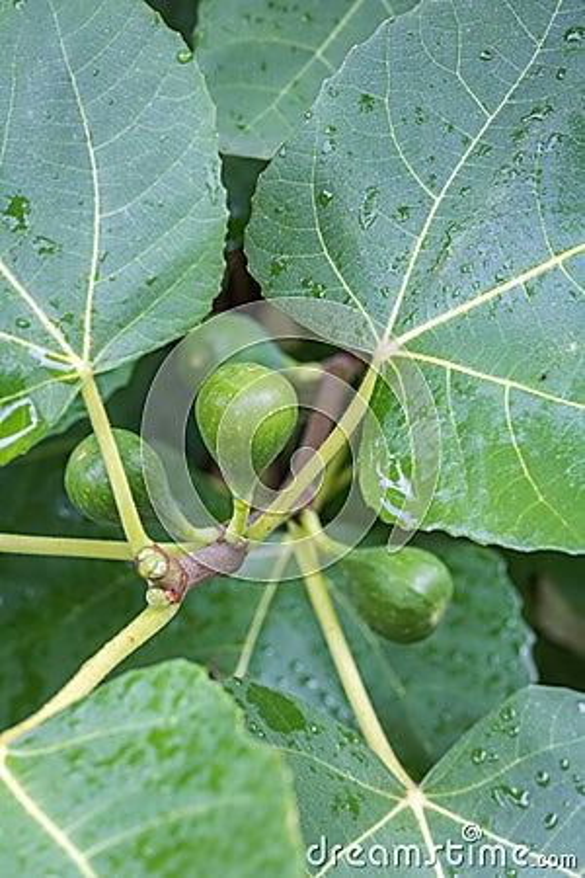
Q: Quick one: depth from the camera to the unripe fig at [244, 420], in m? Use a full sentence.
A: The depth of the unripe fig at [244, 420] is 0.576 metres.
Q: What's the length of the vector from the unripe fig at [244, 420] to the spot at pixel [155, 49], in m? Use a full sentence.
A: The actual distance between the unripe fig at [244, 420] and the spot at pixel [155, 49] is close to 0.119 metres.
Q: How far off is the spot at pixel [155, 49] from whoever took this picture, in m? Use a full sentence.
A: The spot at pixel [155, 49] is at a depth of 0.599 metres.
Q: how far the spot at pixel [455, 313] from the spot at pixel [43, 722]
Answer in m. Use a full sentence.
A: The direct distance between the spot at pixel [455, 313] and the spot at pixel [43, 722] works out to 0.185 metres.
